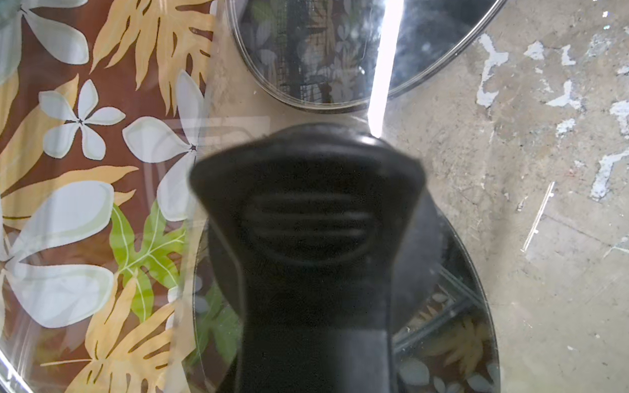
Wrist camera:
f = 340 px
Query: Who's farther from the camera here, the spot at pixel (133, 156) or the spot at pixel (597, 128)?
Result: The spot at pixel (133, 156).
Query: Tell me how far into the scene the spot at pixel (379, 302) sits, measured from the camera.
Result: 6.6 cm.
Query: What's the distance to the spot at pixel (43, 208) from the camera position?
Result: 41.7 cm.
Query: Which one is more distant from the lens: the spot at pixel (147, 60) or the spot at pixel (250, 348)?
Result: The spot at pixel (147, 60).
